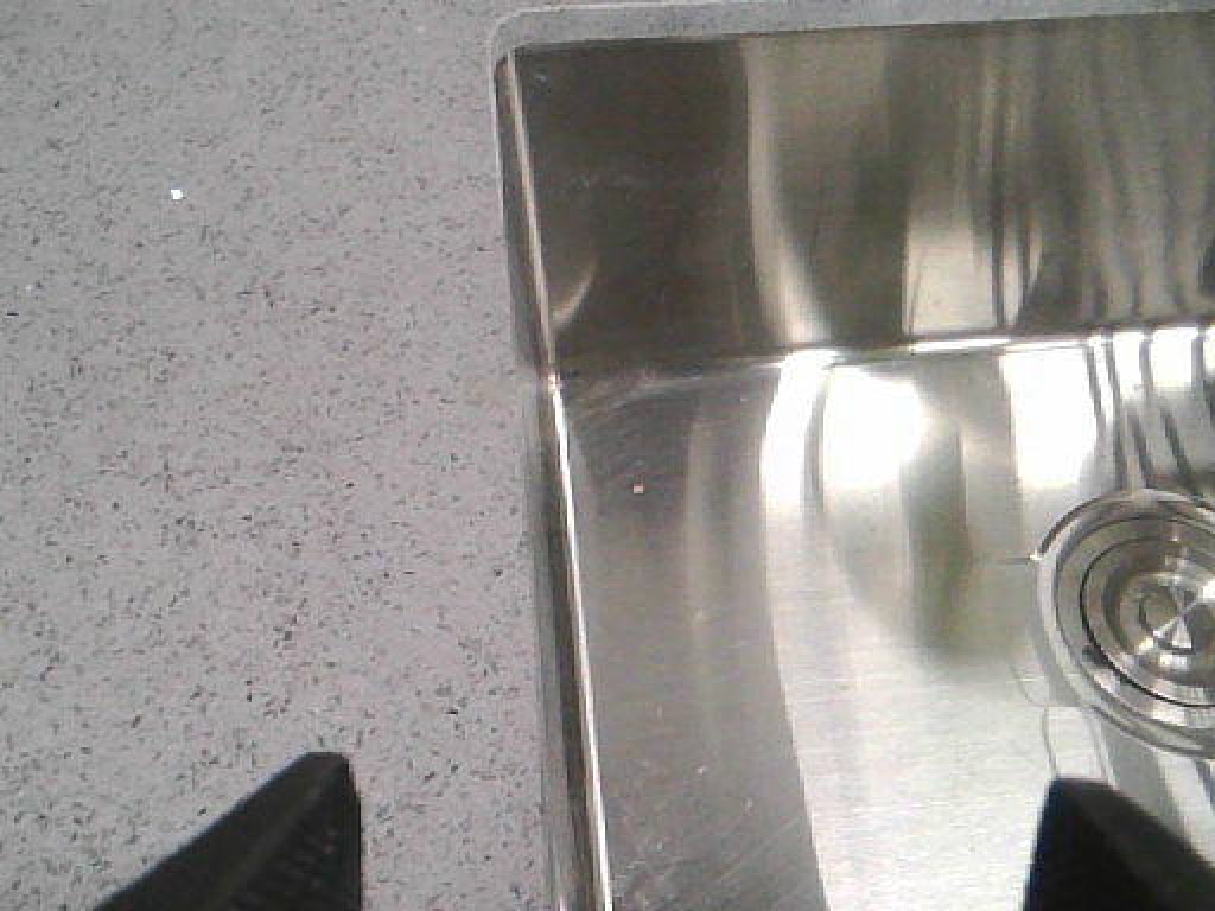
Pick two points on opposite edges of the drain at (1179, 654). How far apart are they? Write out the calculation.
Physical span ≈ 12.3 cm
Endpoints: (1164, 494), (1188, 749)
Apparent span = √((1188 − 1164)² + (749 − 494)²) = 256 px
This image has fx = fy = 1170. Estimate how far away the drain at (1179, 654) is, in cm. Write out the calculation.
Depth = focal length × physical span ÷ apparent span = 1170 × 12.3 ÷ 256 = 56.2 cm
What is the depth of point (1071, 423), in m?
0.59
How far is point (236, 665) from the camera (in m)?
0.29
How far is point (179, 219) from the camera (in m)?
0.36
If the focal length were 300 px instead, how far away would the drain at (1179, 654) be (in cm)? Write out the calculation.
Depth = focal length × physical span ÷ apparent span = 300 × 12.3 ÷ 256 = 14.4 cm
